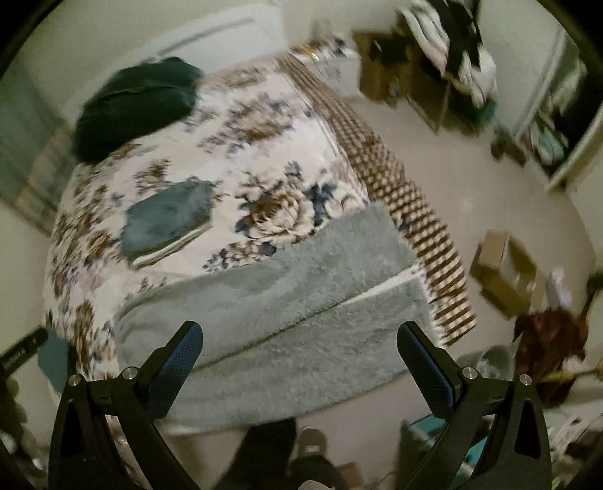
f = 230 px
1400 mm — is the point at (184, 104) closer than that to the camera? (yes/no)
Yes

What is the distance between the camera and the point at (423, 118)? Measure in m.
1.194 m

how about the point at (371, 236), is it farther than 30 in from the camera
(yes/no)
No

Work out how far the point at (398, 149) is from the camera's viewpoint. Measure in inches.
41.9 in

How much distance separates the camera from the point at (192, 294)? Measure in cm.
37.8 cm

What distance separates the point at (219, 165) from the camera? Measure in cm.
51.0 cm

